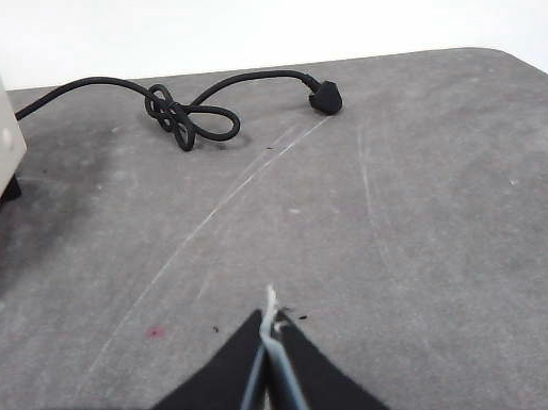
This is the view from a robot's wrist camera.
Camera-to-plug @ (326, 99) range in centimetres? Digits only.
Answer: 52.9
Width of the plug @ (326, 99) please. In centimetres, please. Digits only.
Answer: 3.4
